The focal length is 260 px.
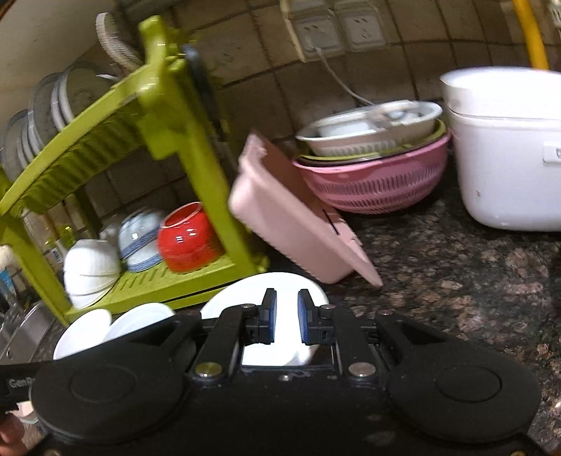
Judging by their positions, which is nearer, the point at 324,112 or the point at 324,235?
the point at 324,235

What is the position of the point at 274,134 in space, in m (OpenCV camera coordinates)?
(-0.027, -0.205, 0.537)

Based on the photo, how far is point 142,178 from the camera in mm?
549

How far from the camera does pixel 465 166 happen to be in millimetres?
259

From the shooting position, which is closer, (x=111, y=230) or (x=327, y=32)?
(x=327, y=32)

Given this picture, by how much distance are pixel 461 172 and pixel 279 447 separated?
354 mm

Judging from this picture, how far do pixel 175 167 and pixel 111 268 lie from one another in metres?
0.27

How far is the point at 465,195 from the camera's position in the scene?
0.927ft

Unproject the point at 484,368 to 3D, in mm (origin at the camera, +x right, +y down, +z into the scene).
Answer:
(50, 35, 45)

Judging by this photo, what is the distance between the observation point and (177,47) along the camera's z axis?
222 millimetres

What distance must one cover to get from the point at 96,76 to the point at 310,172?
42.0 centimetres

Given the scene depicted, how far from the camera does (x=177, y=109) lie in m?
0.21

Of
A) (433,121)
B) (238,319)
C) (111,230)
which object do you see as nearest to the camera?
(238,319)

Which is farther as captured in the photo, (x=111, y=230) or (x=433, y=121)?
(x=111, y=230)

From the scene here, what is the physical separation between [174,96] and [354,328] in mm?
231

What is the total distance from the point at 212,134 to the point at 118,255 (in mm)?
322

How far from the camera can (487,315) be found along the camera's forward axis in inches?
7.47

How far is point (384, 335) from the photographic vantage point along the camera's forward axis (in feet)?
0.25

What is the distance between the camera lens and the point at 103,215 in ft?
1.88

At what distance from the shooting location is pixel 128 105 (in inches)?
8.99

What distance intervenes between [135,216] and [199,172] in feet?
0.79

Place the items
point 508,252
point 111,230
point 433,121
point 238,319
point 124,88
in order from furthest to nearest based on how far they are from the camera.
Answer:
point 111,230
point 433,121
point 508,252
point 124,88
point 238,319

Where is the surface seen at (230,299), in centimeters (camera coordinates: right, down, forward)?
(-5.8, 7.2, 26.1)
